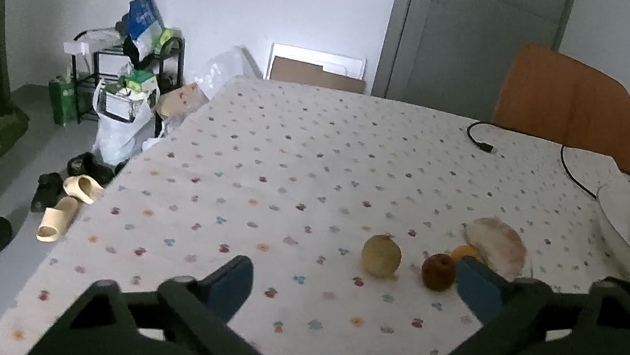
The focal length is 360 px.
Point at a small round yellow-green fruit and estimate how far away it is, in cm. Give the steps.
Position in the image: (380, 257)
Edge pixels: (381, 235), (381, 278)
Apparent span = 278 − 235 = 43 px
True span ≈ 2.8 cm
Depth = focal length × true span / apparent span = 360 × 2.8 / 43 = 23.4 cm
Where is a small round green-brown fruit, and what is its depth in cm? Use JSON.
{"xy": [439, 274], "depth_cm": 22.2}
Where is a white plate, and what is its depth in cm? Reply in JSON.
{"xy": [619, 204], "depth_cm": 36.1}
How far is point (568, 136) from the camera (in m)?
0.762
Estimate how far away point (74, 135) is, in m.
1.436
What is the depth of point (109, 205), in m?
0.214
